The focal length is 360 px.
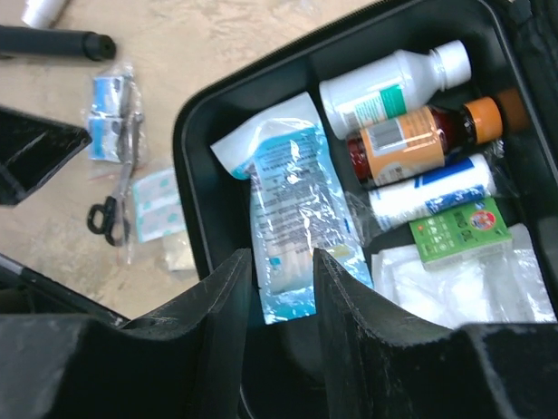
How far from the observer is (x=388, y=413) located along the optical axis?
0.054m

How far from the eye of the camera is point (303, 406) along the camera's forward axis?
25.8cm

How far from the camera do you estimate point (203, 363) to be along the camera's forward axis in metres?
0.065

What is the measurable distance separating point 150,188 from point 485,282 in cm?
31.6

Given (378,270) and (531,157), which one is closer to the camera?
(531,157)

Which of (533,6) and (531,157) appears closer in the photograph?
(533,6)

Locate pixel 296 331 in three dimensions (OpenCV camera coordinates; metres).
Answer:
(0.015, 0.103, 0.301)

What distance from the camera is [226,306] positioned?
89mm

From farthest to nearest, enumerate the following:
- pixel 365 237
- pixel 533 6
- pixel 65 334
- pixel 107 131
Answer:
pixel 107 131, pixel 365 237, pixel 533 6, pixel 65 334

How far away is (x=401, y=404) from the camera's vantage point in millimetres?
48

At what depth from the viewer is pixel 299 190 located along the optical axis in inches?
11.45

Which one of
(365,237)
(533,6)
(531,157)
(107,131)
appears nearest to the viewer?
(533,6)

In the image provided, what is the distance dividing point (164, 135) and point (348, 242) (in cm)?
22.3

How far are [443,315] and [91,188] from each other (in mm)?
383

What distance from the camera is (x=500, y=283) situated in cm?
24.1

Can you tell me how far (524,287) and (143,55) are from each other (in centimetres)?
41.6

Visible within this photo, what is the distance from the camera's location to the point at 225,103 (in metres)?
0.269

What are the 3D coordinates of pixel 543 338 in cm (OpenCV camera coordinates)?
(2.4, 1.2, 3.2)

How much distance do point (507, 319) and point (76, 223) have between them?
437mm

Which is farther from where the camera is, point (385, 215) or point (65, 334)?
point (385, 215)

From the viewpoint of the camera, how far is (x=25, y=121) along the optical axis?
0.792 ft

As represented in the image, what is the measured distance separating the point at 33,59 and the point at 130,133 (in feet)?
0.664

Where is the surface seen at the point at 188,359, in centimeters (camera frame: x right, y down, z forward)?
(-1.4, 2.4, 5.6)
